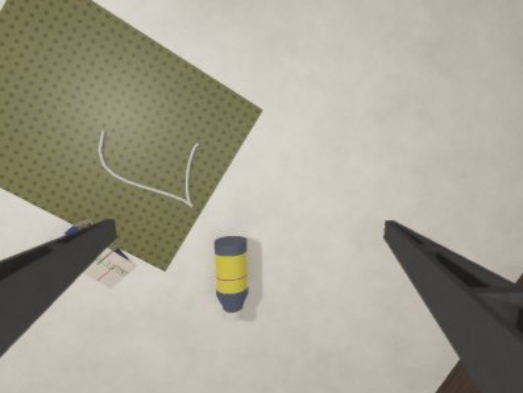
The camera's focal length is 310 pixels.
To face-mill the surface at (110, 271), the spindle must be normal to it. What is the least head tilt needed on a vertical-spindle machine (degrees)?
About 22°.

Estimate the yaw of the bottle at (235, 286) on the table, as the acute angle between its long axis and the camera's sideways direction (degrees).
About 89°.

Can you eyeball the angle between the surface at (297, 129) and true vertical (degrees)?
About 90°.

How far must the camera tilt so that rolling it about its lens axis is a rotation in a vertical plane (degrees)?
About 80°.

